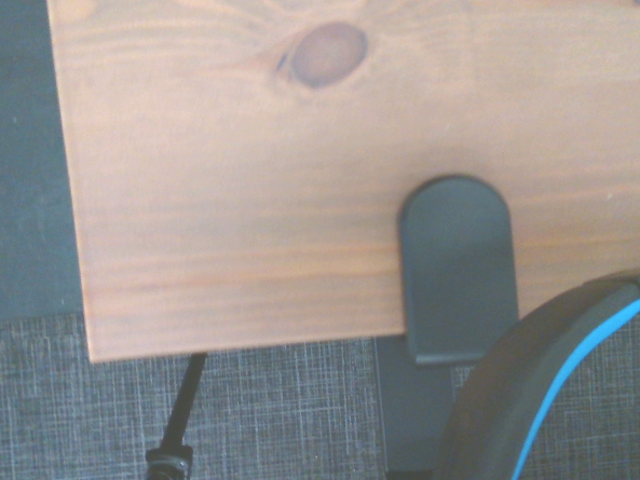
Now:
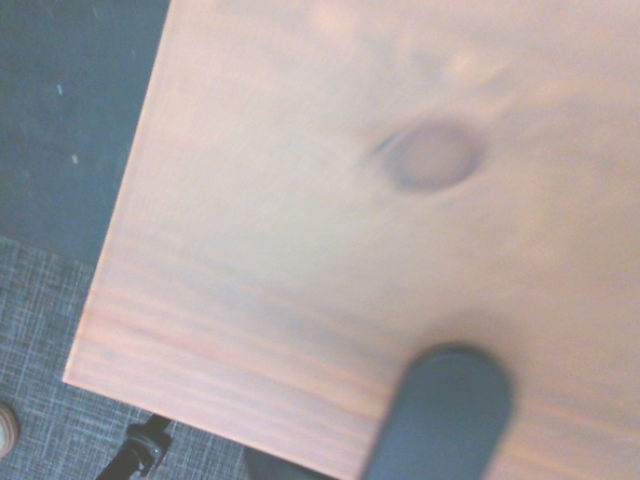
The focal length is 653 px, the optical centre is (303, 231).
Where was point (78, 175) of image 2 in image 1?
[4, 243]
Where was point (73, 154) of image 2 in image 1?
out of view
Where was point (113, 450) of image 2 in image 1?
out of view
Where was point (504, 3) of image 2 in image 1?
out of view
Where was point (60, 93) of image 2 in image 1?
out of view
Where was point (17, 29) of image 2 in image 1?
out of view
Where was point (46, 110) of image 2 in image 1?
out of view
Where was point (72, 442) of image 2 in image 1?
out of view
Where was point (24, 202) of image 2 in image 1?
out of view
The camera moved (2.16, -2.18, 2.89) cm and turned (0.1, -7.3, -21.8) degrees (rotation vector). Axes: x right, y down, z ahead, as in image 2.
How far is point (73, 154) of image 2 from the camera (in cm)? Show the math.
Same point in image 1: out of view, so can't triangulate
Depth ≈ 53.7 cm
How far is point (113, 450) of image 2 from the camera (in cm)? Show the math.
Same point in image 1: out of view, so can't triangulate
Depth ≈ 100.1 cm
